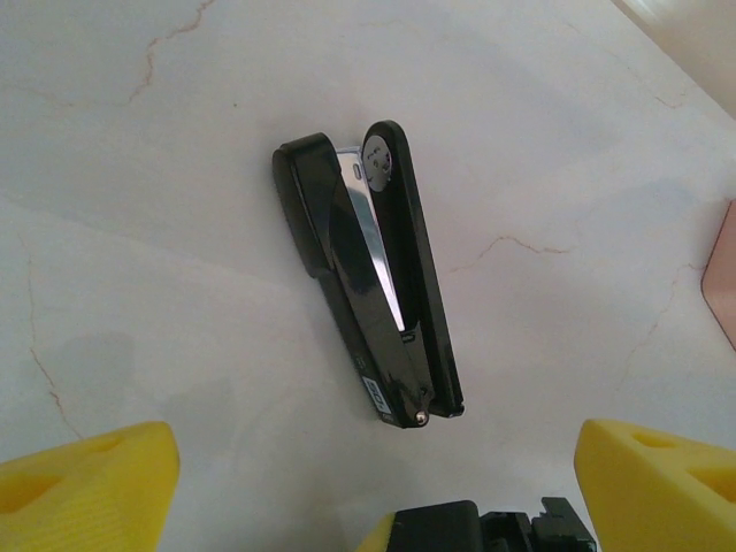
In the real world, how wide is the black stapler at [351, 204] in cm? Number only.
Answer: 5.4
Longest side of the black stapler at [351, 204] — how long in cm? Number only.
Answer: 13.3
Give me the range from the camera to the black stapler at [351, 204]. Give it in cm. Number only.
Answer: 21.1
